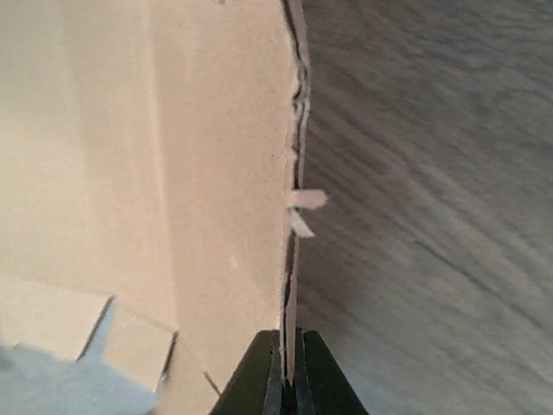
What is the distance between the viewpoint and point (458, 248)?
0.220 m

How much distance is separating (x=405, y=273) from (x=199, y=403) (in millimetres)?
128

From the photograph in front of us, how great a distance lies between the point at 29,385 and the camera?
267 millimetres

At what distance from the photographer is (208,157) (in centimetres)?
21.7

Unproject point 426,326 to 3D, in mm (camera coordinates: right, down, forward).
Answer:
(79, 63, 223)

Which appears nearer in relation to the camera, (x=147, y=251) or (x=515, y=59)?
(x=515, y=59)

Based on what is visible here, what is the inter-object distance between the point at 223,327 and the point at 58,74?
0.558ft

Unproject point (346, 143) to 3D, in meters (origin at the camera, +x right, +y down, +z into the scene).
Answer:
(0.038, -0.035, 0.230)

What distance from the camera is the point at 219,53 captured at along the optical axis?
0.207 metres

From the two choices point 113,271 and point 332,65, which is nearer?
point 332,65

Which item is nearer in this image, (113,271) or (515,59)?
(515,59)

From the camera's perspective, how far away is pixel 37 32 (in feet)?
0.788

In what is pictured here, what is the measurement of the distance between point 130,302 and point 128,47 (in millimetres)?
146

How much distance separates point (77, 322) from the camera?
0.260 metres

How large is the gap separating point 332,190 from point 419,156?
0.049 meters

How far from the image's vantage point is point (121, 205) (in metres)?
0.247

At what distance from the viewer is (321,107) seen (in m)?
0.232

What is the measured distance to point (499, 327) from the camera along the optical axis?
217 mm

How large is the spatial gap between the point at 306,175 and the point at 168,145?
0.078m

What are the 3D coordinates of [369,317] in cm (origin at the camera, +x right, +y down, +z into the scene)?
(5.0, 5.9, 22.9)
